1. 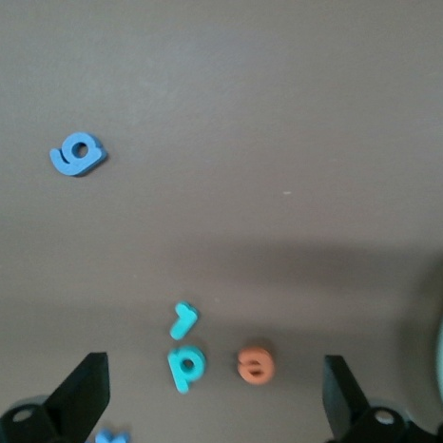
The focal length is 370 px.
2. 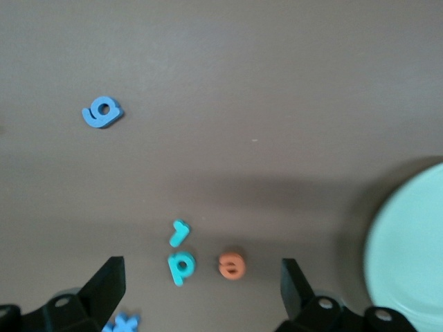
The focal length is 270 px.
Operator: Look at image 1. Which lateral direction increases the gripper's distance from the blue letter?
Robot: Right.
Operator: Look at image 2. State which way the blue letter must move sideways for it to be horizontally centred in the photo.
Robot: Right.
